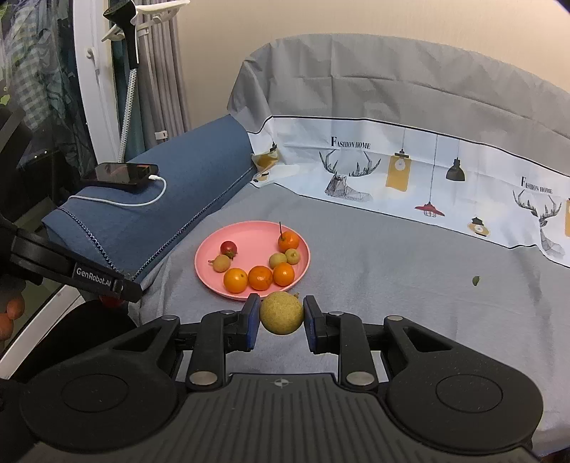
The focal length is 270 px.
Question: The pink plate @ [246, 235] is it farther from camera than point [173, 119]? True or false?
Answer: False

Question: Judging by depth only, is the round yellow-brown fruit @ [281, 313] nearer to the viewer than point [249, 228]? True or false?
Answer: True

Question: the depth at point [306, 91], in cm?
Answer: It's about 69 centimeters away.

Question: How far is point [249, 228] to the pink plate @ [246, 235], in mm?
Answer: roughly 16 millimeters

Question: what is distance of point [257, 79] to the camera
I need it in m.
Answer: 0.70 meters, roughly.

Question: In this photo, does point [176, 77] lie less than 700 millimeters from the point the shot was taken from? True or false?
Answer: False

